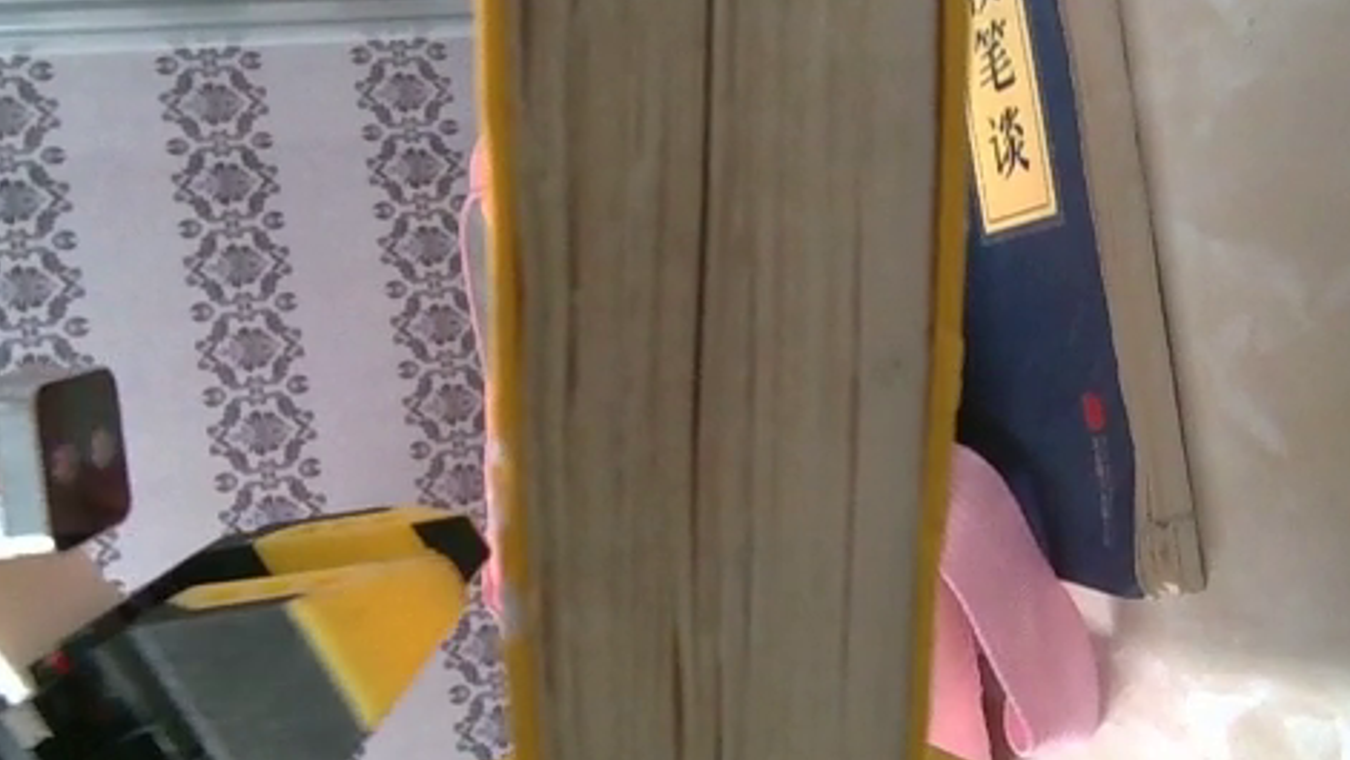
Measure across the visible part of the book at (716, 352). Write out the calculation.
Real span: about 2.1 cm
Endpoints: (494, 352), (958, 352)
Apparent span = 958 - 494 = 464 px
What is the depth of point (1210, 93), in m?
0.201
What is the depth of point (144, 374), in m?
0.766
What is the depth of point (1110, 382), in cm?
22.3
